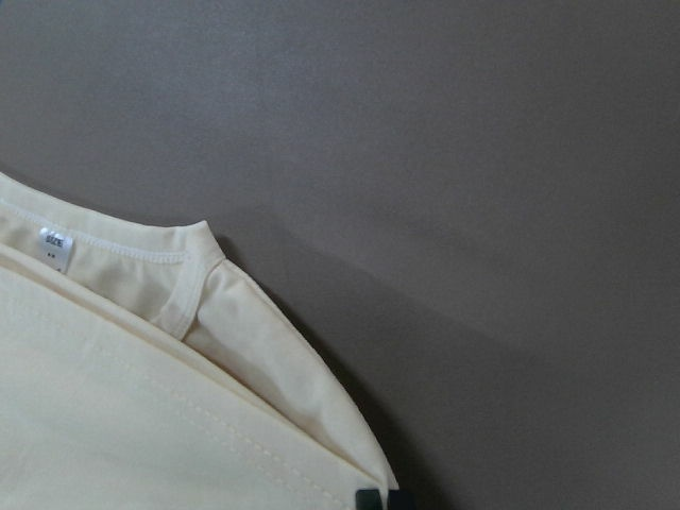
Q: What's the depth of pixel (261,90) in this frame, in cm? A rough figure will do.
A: 22cm
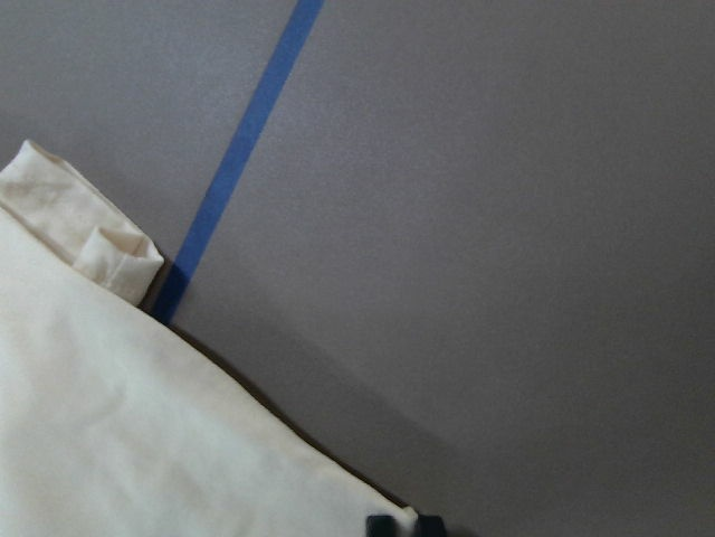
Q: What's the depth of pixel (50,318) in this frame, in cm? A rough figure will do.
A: 19cm
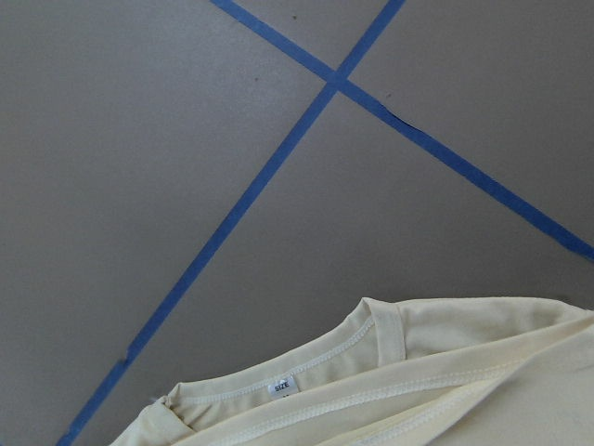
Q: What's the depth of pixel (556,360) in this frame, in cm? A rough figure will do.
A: 27cm
